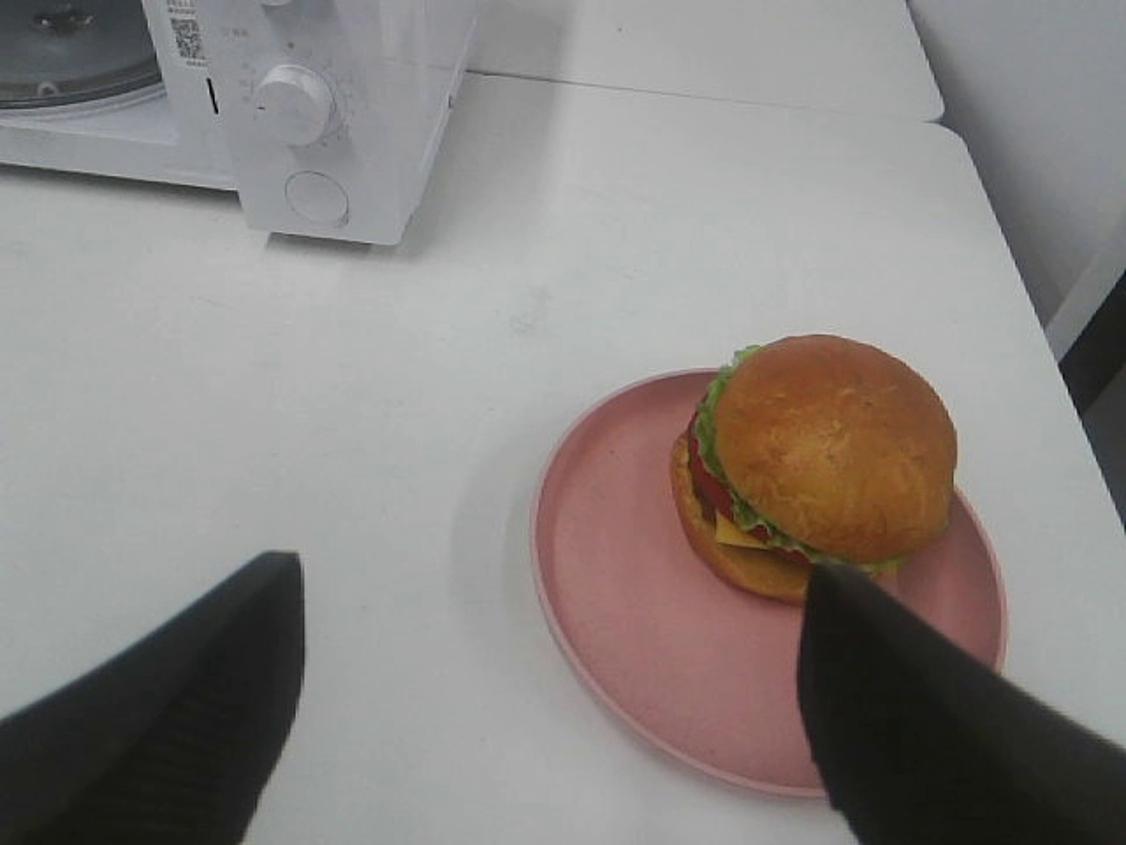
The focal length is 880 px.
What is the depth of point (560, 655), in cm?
36.2
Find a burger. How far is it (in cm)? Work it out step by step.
Pixel: (818, 465)
Edges: (675, 507), (947, 417)
Apparent size = sqrt((947 - 675)^2 + (507 - 417)^2) = 287 px
Real size ≈ 11.4 cm
Depth = focal length * real size / apparent size = 880 * 11.4 / 287 = 35.0 cm
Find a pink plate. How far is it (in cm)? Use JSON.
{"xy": [651, 617], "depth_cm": 37.0}
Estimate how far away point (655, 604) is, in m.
0.37
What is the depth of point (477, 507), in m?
0.41
